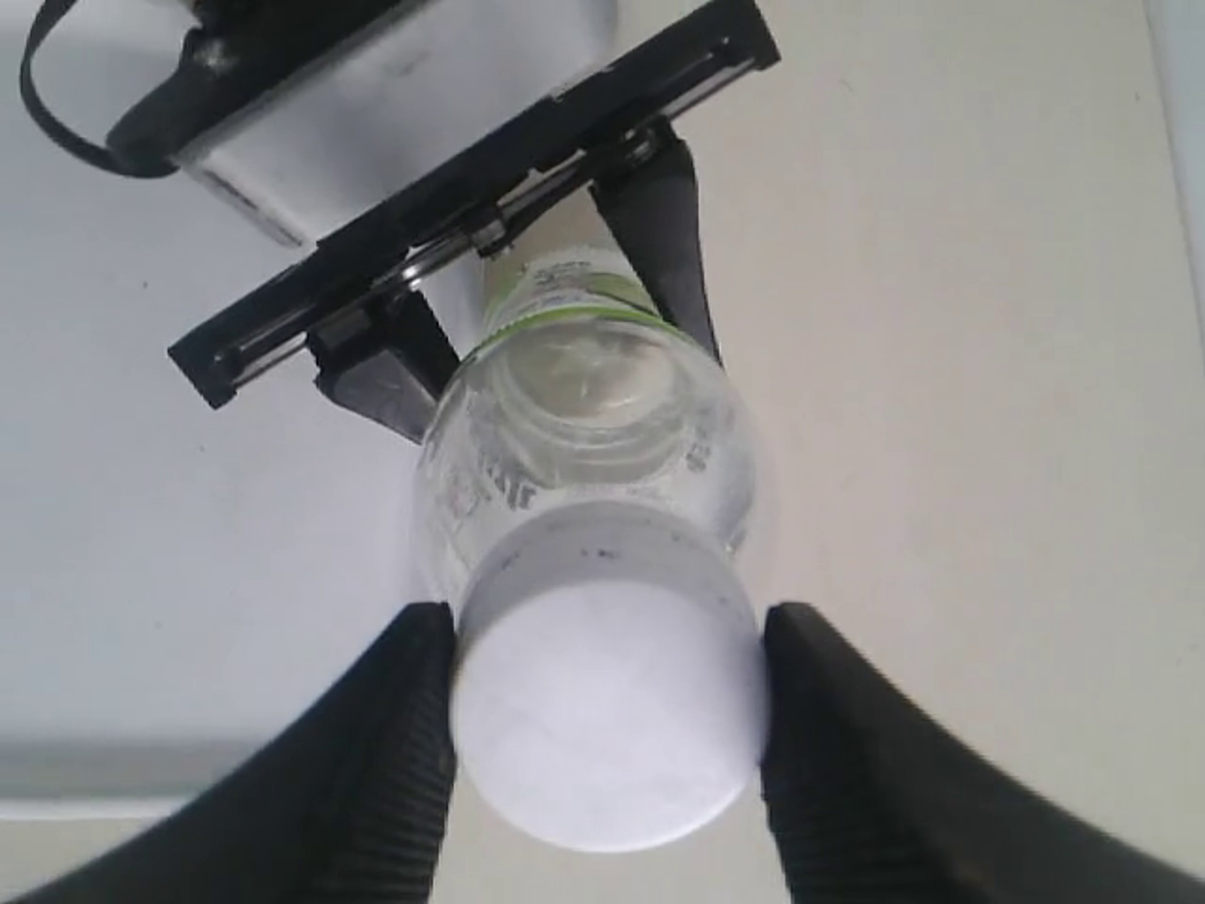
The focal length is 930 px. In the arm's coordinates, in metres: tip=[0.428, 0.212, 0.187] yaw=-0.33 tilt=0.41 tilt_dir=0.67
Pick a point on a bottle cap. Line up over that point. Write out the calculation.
Bottle cap: pixel (607, 688)
Where the gripper would land: (452, 499)
Gap right in the image ≈ -0.006 m, after correcting for the viewing angle (in raw pixels, the point is right of the landing spot)
Gap up in the image ≈ 0.004 m
Image right, in the arm's axes = (cos(yaw), sin(yaw)) = (cos(-0.33), sin(-0.33)) = (0.946, -0.324)
Image up, in the arm's axes = (-sin(yaw), cos(yaw)) = (0.324, 0.946)
Move = gap right · image right + gap up · image up = -0.006 · (0.946, -0.324) + 0.004 · (0.324, 0.946) = (-0.004, 0.006) m
Target = tip + move = (0.428, 0.212) + (-0.004, 0.006) = (0.424, 0.218) m
Length of the move = √((-0.004)² + 0.006²) = 0.007 m
Already lined up (within 0.02 m)? 0.007 < 0.02, so yes
